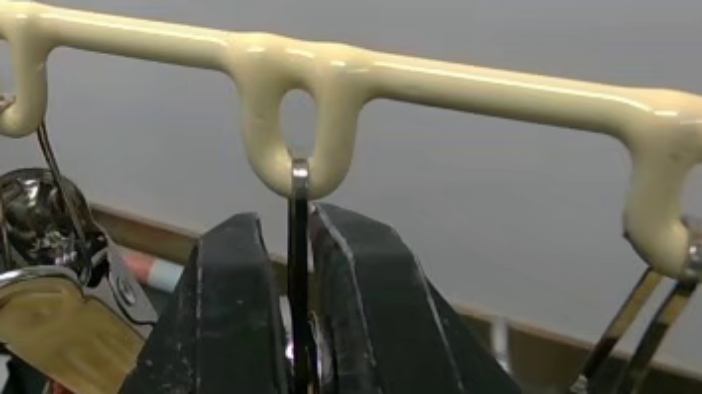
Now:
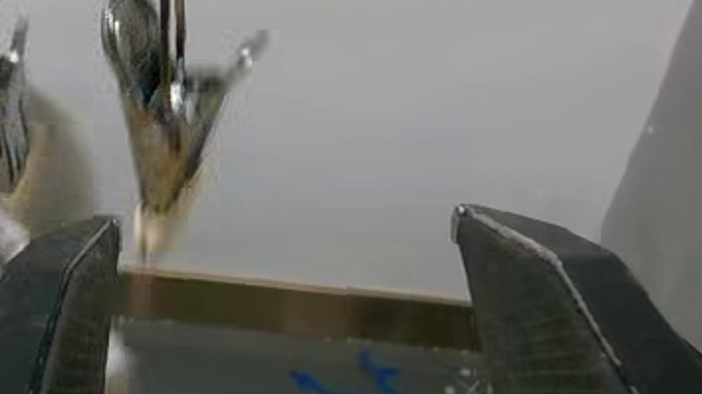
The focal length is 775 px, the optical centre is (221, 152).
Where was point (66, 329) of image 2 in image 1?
on the gripper
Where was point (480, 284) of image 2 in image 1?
on the gripper
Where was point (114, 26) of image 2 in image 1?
moved
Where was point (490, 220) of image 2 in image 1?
on the gripper
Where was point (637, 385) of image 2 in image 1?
on the gripper
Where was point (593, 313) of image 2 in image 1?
on the gripper
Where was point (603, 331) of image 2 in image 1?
on the gripper
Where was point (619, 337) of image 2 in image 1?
on the gripper
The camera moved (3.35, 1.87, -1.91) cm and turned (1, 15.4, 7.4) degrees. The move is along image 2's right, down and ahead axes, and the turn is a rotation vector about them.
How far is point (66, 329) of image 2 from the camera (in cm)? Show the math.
Same point in image 1: it moves with the camera, so can't triangulate
Depth: about 7.6 cm
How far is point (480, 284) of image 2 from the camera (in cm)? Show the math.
Same point in image 1: it moves with the camera, so can't triangulate
Depth: about 10.1 cm
